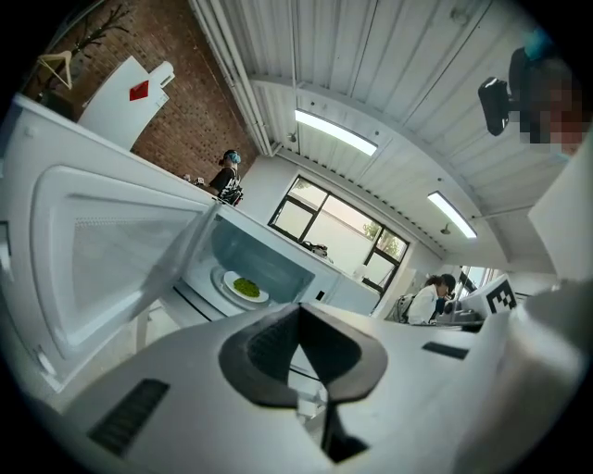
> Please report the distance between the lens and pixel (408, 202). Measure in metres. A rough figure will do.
Close to 2.32 m.
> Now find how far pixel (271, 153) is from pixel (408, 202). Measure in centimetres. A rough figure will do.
298 cm
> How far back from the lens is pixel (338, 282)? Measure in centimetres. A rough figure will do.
It's about 26 cm away.
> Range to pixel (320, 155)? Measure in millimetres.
Estimated at 2583 mm.
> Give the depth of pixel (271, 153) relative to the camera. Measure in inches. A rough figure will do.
Maybe 105 in.
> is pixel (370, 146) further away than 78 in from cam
no
